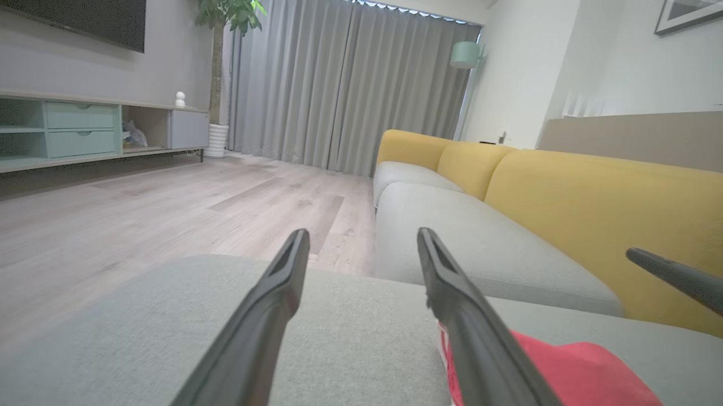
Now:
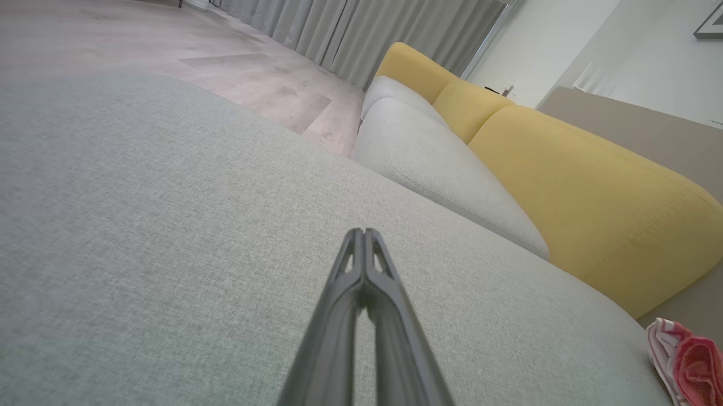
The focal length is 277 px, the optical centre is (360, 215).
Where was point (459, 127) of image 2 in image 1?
[470, 186]
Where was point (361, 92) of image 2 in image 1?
[369, 180]
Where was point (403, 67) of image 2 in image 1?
[399, 148]
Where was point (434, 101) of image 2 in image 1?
[437, 168]
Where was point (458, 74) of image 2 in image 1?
[451, 137]
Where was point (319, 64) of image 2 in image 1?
[326, 168]
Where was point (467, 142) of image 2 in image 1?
[483, 198]
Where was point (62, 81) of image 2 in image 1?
[105, 307]
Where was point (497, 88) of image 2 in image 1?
[492, 139]
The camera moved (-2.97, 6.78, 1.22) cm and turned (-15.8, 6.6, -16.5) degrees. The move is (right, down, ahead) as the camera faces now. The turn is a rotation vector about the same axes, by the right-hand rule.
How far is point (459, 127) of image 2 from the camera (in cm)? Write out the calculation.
Match in image 1: (470, 186)
Lens distortion: small
Corrected for the turn = (470, 186) rotated by (15.8, -6.6, 16.5) degrees = (454, 138)
Parallax in y = 138 - 127 = 11 px
Pixels from centre = 138 - 215 = -77 px
Depth = (focal length * move down - pixels from centre * move ahead) / parallax = (277 * 6.78 - (-77) * 1.22) / 11 = (1878.06 - (-93.94)) / 11 = 1972 / 11 = 179.3 cm
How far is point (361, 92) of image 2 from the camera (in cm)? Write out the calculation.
Match in image 1: (369, 180)
Lens distortion: small
Corrected for the turn = (369, 180) rotated by (15.8, -6.6, 16.5) degrees = (359, 98)
Parallax in y = 98 - 92 = 6 px, too small to triangulate
Estimated depth ≈ 314.9 cm
